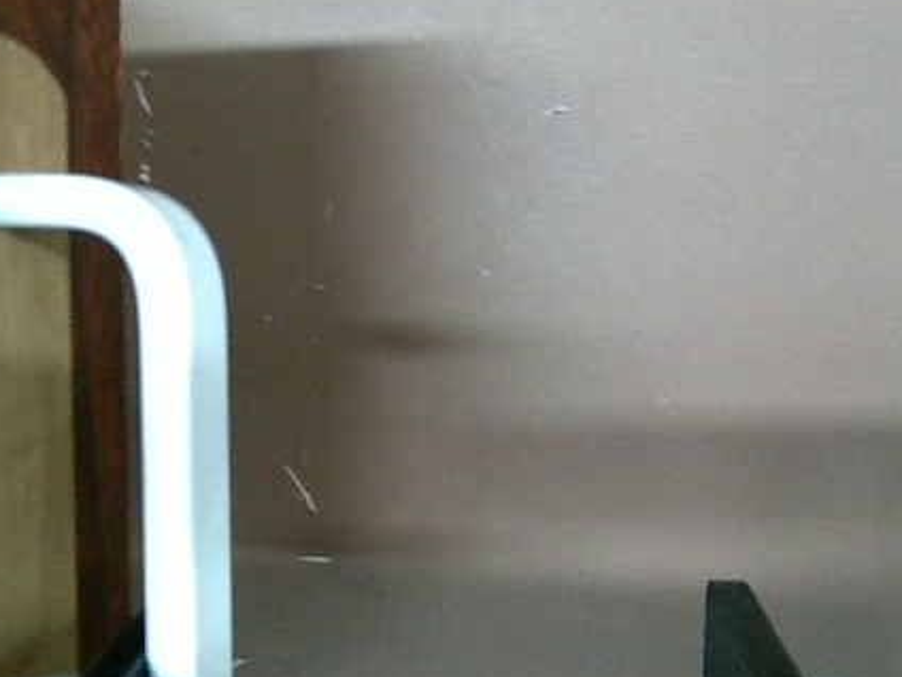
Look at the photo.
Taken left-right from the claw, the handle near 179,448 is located 3.6 centimeters to the left.
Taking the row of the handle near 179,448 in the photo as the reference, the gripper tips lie below it.
